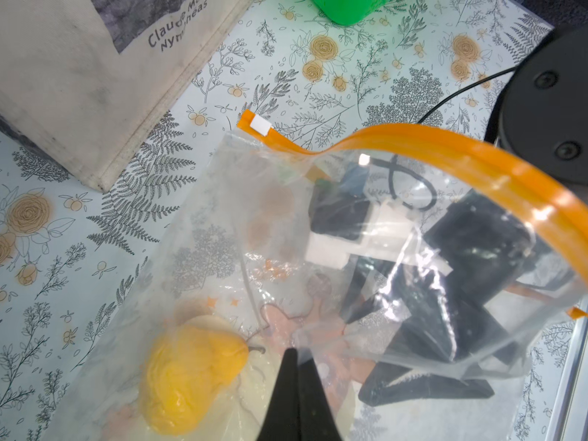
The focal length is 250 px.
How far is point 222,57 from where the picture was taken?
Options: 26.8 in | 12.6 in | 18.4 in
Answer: 12.6 in
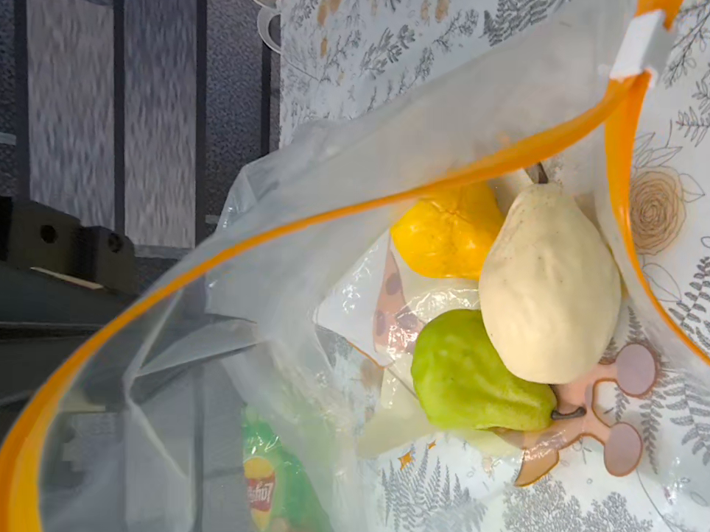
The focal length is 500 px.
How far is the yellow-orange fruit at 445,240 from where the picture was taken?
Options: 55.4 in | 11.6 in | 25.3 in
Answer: 11.6 in
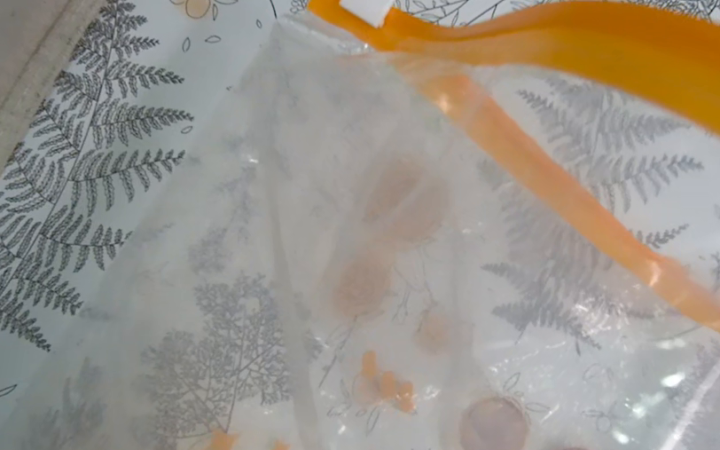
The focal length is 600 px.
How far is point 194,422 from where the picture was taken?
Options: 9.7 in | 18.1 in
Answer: 9.7 in
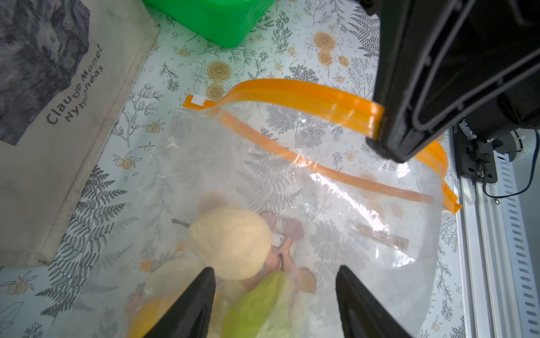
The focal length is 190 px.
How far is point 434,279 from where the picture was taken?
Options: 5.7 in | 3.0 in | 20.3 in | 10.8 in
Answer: 10.8 in
